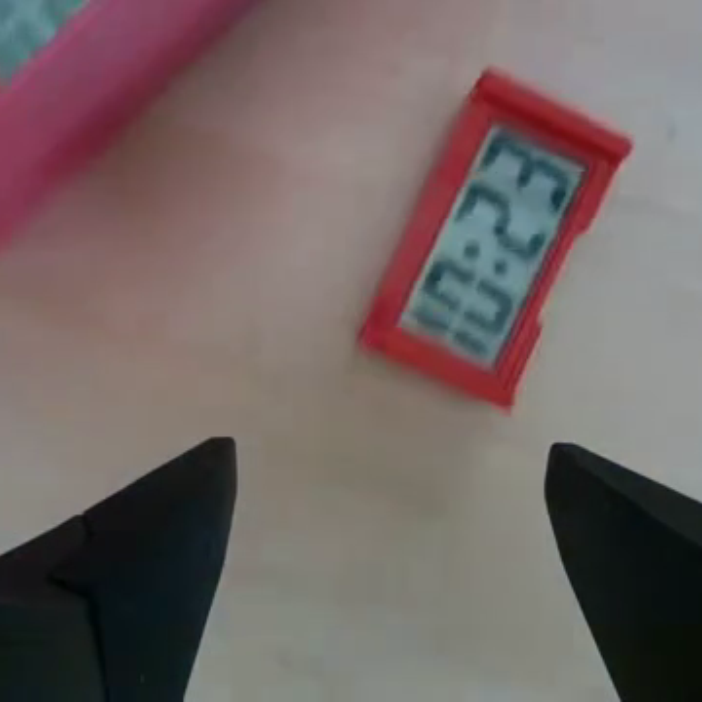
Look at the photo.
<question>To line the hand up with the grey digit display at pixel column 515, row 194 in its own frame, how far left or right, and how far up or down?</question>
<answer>right: 3.1 centimetres, up: 4.2 centimetres</answer>
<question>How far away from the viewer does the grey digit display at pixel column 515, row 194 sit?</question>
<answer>13.9 centimetres</answer>
